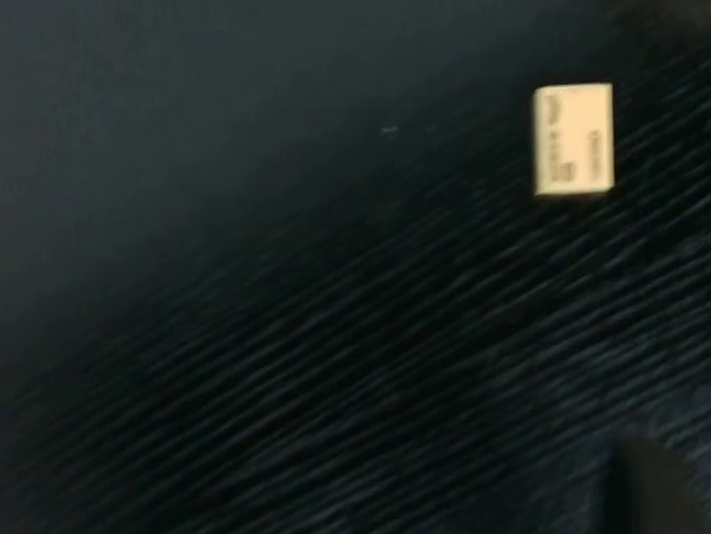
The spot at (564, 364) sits 278 mm from the camera.
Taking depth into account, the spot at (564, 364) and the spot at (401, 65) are 117 mm apart.
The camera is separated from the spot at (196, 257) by 302 mm.
